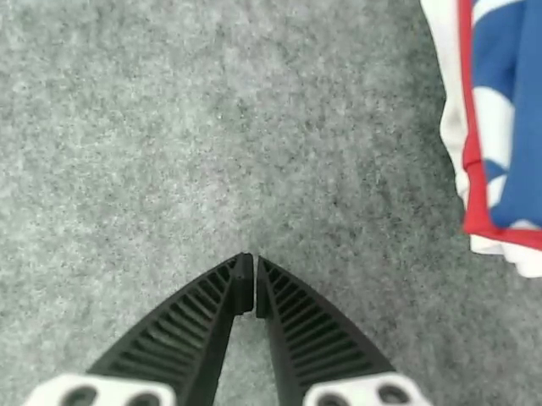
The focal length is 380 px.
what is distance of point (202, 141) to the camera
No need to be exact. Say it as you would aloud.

six inches

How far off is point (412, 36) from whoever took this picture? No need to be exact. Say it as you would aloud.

six inches

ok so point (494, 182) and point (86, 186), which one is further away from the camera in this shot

point (86, 186)

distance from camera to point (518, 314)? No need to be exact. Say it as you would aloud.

five inches

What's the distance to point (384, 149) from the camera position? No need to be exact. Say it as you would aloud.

six inches

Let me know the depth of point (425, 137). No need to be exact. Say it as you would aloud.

six inches

